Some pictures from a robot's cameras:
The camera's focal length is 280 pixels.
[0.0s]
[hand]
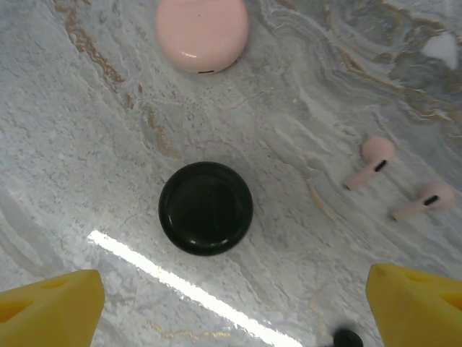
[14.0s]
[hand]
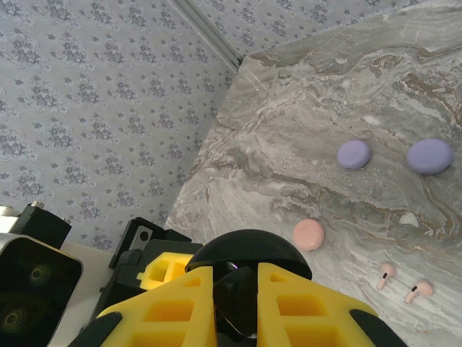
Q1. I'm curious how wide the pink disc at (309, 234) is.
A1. around 4.6 centimeters

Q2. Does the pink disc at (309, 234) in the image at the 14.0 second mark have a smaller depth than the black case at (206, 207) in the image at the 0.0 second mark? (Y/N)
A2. N

